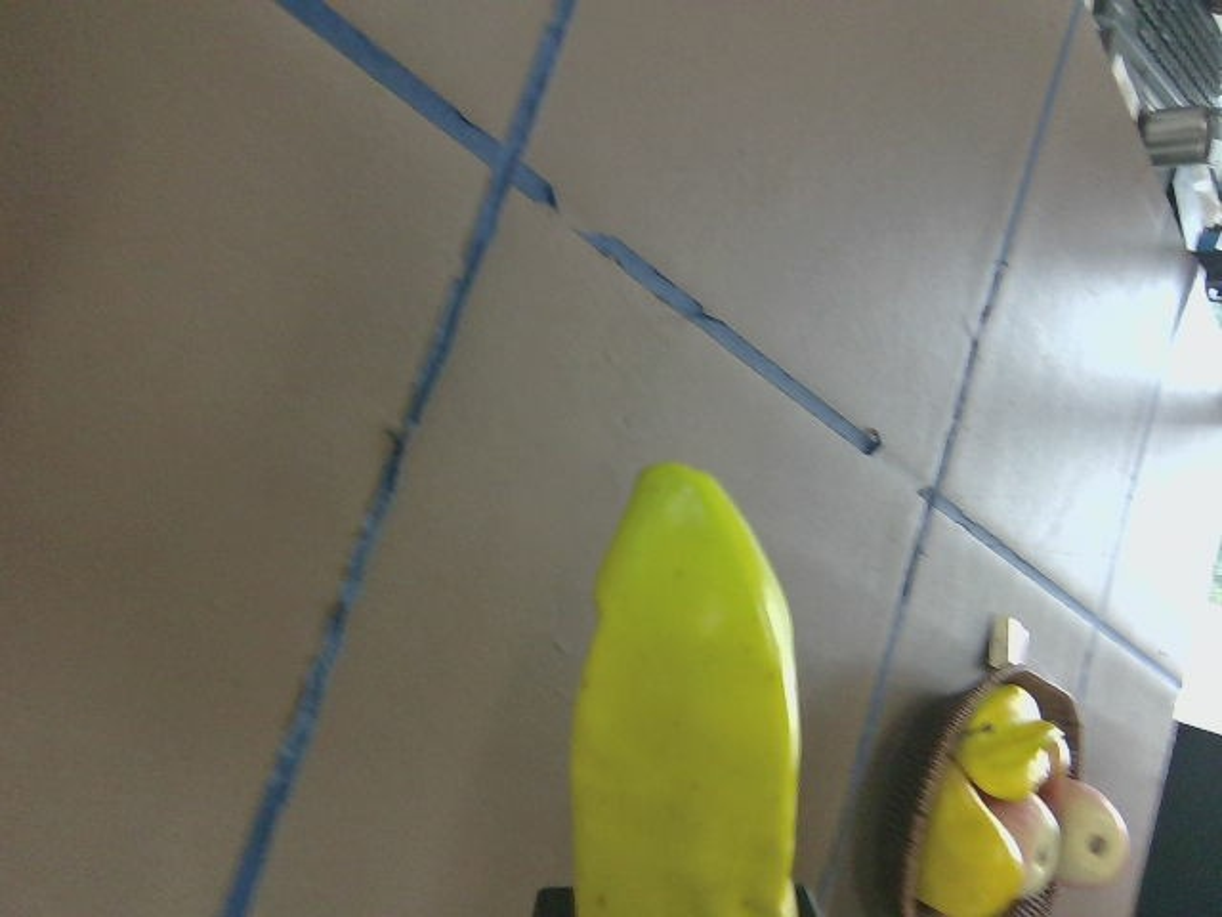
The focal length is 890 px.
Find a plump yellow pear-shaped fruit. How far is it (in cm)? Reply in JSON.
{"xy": [684, 730], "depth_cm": 13.8}
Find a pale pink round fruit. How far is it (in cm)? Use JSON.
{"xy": [1028, 820], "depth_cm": 60.9}
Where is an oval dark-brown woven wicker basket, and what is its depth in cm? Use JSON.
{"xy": [1058, 707], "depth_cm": 71.0}
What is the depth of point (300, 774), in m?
0.312
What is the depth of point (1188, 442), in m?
1.034
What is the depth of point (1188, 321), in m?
0.969
